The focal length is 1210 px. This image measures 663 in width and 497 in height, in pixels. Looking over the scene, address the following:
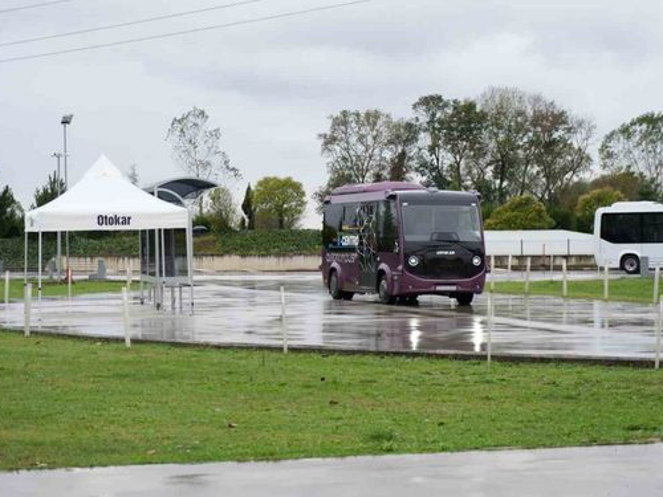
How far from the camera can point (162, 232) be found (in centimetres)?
3029

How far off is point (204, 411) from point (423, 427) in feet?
7.58

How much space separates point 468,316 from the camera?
2623cm

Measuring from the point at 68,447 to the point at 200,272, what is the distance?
57473 millimetres

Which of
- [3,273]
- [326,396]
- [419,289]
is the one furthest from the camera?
[3,273]

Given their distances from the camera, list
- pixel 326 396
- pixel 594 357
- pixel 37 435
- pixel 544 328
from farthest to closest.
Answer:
pixel 544 328 > pixel 594 357 > pixel 326 396 > pixel 37 435

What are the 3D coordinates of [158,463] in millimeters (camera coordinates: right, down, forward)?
(-1316, 1633, 9223)

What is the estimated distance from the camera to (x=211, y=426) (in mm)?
11046

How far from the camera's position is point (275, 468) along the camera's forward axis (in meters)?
9.06

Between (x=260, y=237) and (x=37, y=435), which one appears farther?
(x=260, y=237)

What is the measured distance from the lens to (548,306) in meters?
29.4

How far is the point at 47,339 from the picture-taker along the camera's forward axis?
2072 centimetres

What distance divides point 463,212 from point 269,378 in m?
17.4

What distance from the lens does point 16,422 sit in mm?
11209

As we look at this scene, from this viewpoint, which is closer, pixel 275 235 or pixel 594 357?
pixel 594 357

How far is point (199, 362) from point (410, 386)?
382 cm

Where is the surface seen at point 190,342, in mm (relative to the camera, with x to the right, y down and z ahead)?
(-2236, 1491, 19216)

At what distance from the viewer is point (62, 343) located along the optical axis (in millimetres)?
19837

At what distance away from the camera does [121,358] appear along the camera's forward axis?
1713 cm

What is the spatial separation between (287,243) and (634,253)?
25.8 metres

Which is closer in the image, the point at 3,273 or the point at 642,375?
the point at 642,375

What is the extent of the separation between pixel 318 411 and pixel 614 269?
49.5 meters

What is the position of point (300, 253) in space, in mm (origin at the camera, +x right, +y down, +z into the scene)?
(-1923, 327, 74924)
